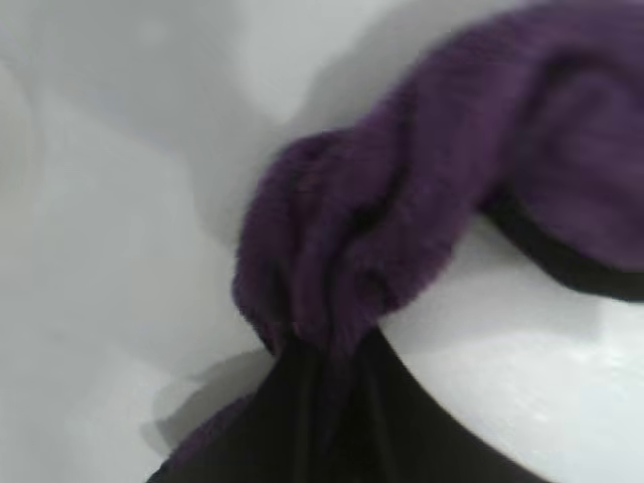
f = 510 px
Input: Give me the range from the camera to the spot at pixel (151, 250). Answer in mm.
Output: About 142 mm from the camera.
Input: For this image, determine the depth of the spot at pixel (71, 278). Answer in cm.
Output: About 14.4 cm from the camera.
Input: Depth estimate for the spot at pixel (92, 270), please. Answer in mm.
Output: It's roughly 143 mm from the lens.
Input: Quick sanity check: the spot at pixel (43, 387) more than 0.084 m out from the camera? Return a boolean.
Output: True
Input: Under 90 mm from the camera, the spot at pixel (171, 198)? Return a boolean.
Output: False
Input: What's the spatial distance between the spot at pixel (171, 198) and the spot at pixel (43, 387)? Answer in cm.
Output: approx 6.7 cm
